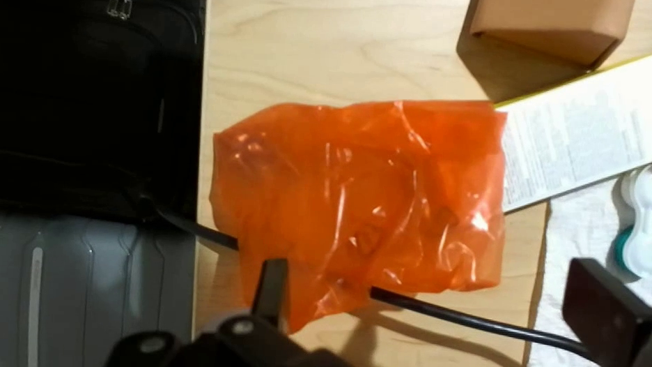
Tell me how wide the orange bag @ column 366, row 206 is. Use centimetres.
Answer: 9.7cm
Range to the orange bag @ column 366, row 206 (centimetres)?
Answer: 23.2cm
